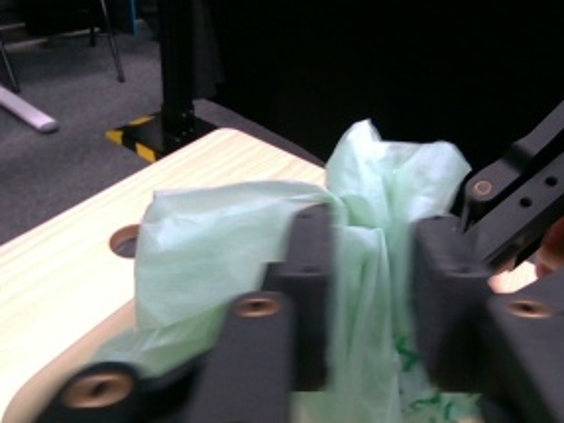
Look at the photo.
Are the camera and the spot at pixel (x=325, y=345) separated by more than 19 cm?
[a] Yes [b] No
b
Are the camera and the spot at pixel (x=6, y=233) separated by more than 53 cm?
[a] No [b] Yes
b
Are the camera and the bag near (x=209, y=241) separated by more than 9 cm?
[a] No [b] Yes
b
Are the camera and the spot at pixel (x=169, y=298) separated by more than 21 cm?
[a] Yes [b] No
b
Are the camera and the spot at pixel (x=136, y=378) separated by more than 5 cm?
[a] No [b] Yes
b
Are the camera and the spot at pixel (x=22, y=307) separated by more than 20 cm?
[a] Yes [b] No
a
